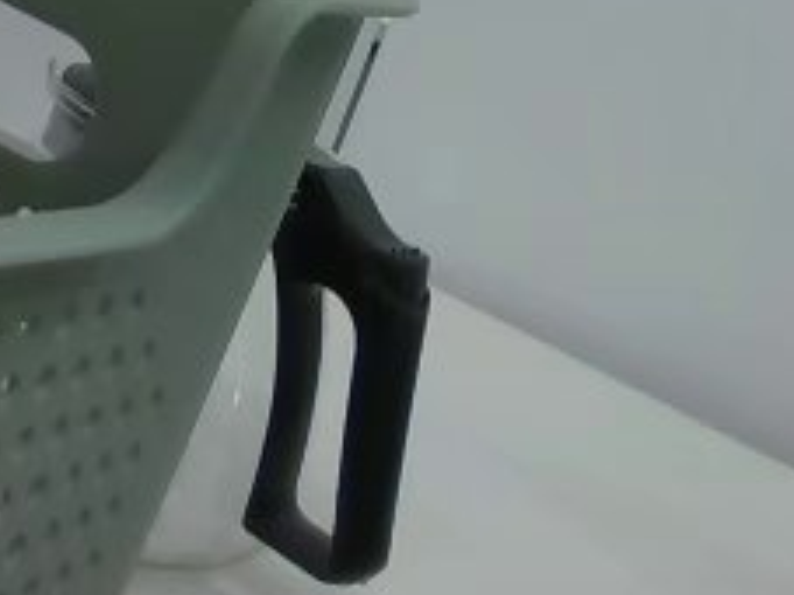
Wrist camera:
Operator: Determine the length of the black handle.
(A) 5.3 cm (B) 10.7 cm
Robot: B
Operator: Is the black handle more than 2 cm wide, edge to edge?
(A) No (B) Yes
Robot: B
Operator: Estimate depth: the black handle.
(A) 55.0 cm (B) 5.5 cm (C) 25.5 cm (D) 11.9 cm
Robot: A
